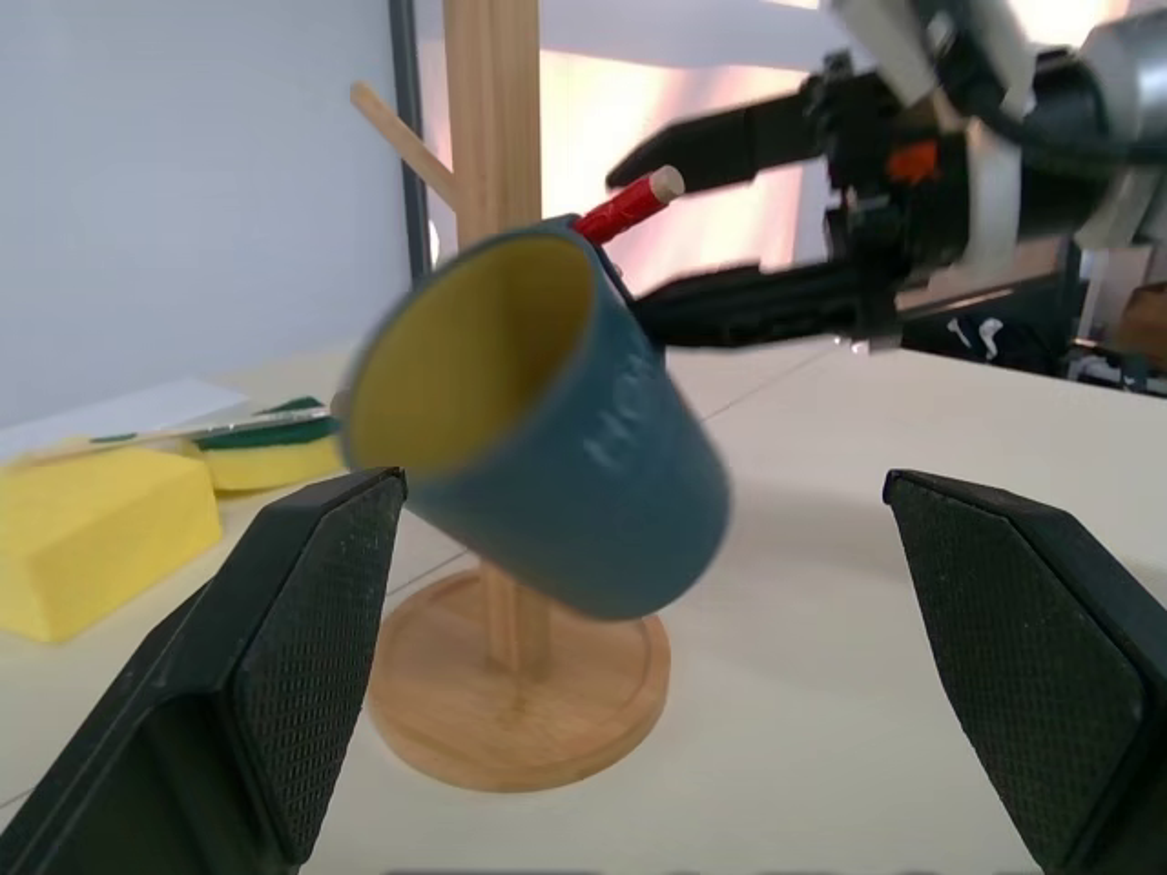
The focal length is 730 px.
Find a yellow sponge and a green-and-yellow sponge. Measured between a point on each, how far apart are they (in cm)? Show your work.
Yellow sponge: pixel (95, 527), depth ≈ 33.1 cm
Green-and-yellow sponge: pixel (278, 456), depth ≈ 44.6 cm
Difference across the image ≈ 4.8 cm
Depth difference = 44.6 − 33.1 = 11.5 cm
Total distance = √(difference across the image² + depth difference²) = √(4.8² + 11.5²) = 12.5 cm
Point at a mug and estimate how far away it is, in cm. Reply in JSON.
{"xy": [537, 423], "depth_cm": 15.1}
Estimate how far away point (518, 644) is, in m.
0.29
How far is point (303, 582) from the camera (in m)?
0.07
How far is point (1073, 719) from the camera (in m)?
0.06
